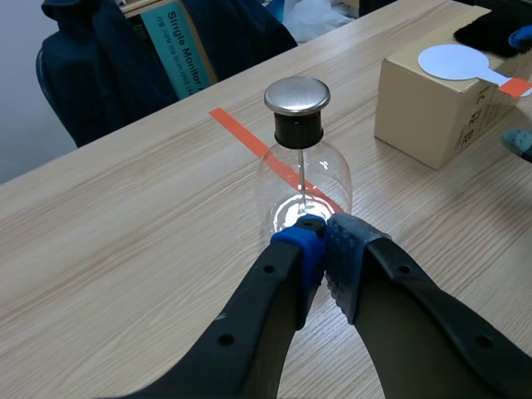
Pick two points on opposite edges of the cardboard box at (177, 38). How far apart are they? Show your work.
Actual size ≈ 7.5 cm
Edges: (156, 53), (194, 28)
Size in pixels = √((194 - 156)² + (53 - 28)²) = 45 px
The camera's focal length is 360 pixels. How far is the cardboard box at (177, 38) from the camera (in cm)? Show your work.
Depth = focal length × actual size / size in pixels = 360 × 7.5 / 45 = 60.0 cm
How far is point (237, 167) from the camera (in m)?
0.44
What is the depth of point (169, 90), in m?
0.59
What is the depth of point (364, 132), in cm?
46.7
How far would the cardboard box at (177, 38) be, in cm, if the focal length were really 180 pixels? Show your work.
Depth = focal length × actual size / size in pixels = 180 × 7.5 / 45 = 30.0 cm
